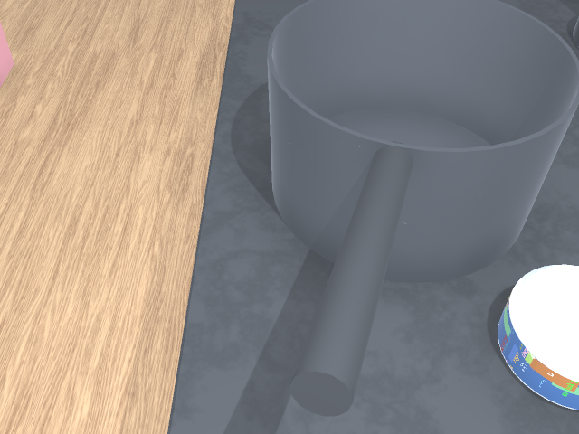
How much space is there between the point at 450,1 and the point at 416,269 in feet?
0.694

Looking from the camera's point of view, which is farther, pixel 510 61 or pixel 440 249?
pixel 510 61

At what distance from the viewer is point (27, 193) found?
1.475 meters

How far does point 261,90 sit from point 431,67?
153 mm

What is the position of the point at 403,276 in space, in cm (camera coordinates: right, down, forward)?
(7.5, 3.9, 41.7)

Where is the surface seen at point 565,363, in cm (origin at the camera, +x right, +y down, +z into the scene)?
(14.8, 7.9, 33.9)

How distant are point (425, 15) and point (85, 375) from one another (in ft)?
3.025

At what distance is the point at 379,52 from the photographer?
51.4 cm

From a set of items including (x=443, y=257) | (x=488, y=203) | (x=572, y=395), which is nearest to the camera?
(x=572, y=395)

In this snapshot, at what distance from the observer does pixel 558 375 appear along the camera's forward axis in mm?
341

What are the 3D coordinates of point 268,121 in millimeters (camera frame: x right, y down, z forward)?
(-18, -82, 543)

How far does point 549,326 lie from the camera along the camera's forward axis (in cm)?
35.6

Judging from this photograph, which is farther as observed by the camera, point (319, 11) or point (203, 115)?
point (203, 115)

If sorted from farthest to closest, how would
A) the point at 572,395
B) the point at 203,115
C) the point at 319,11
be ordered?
the point at 203,115 > the point at 319,11 > the point at 572,395

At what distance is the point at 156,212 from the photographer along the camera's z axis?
1441 mm

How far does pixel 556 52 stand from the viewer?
426 mm

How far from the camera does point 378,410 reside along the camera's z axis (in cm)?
35.6

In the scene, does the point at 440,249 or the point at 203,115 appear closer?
the point at 440,249

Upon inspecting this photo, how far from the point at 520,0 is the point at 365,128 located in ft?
1.028

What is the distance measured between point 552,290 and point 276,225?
0.188m

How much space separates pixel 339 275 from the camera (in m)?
0.252

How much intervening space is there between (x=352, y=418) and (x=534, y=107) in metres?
0.263

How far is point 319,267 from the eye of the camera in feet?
1.409
